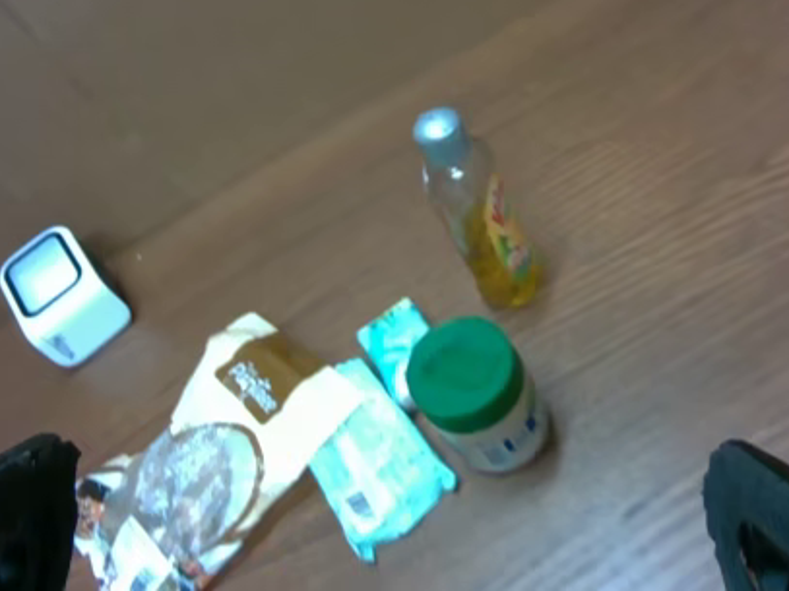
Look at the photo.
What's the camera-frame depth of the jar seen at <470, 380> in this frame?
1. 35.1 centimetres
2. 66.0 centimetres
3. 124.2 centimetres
1
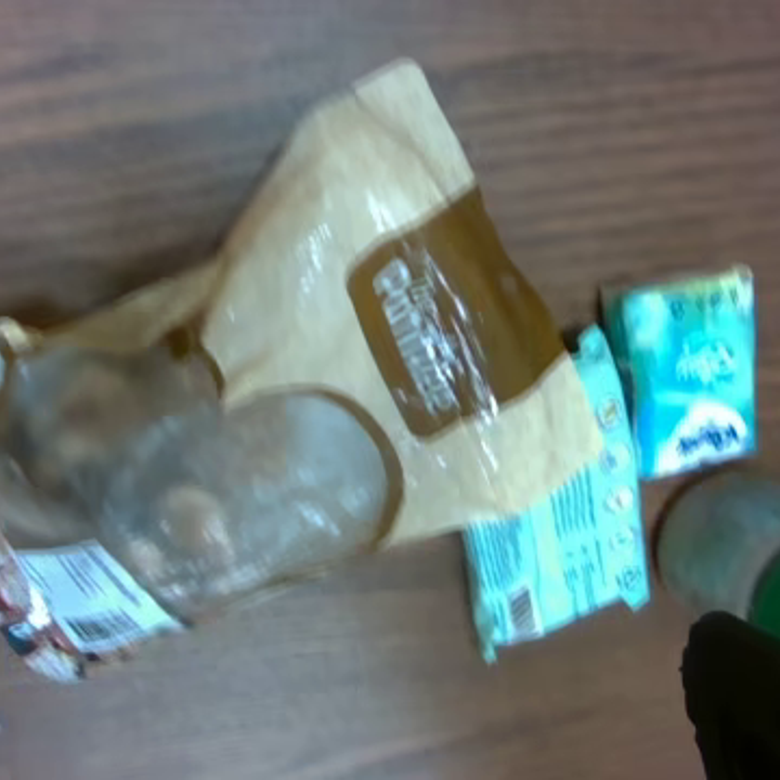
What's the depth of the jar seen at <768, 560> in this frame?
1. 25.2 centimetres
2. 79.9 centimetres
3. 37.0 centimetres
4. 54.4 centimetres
1
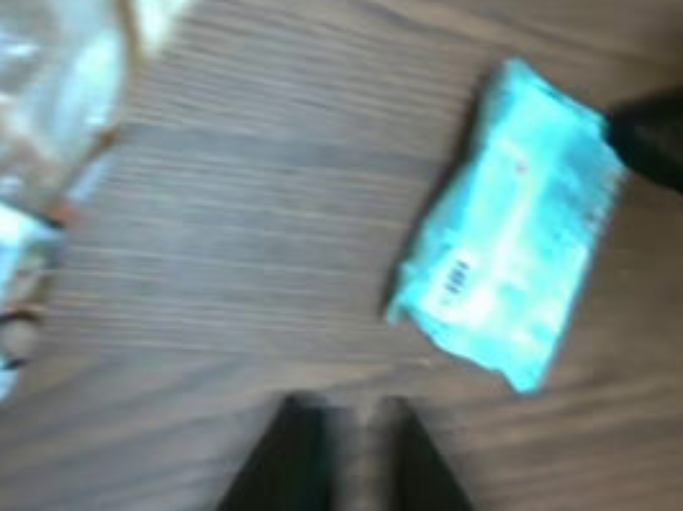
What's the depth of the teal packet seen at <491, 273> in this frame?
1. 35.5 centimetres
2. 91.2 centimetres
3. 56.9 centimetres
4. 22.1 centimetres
1
